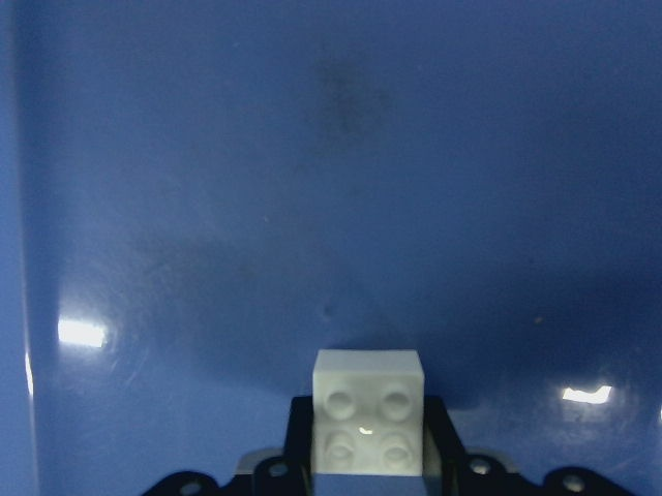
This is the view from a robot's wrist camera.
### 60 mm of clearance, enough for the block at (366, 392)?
yes

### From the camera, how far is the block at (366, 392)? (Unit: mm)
~138 mm

